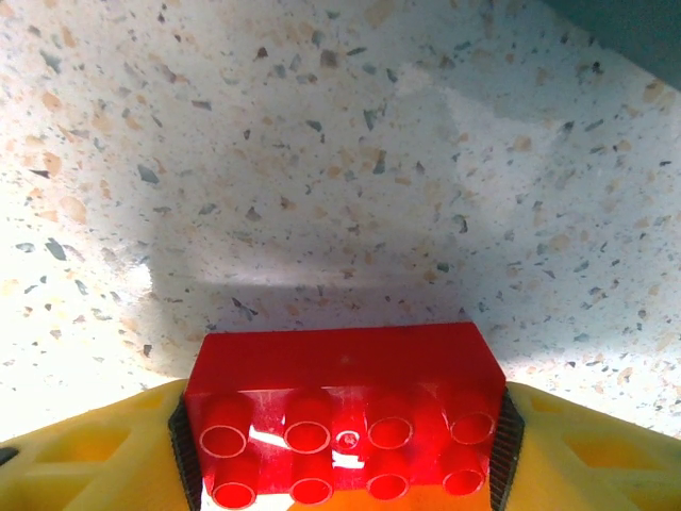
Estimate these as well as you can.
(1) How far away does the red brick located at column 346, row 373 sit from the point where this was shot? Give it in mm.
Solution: It's 84 millimetres away.
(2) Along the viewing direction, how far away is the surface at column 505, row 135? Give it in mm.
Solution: Estimated at 80 millimetres.
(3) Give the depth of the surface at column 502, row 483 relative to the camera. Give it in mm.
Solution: The surface at column 502, row 483 sits about 84 millimetres away.
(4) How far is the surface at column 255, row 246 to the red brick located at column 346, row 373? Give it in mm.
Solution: Roughly 32 millimetres in a straight line.
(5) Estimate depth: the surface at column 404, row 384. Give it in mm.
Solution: Depth: 81 millimetres.
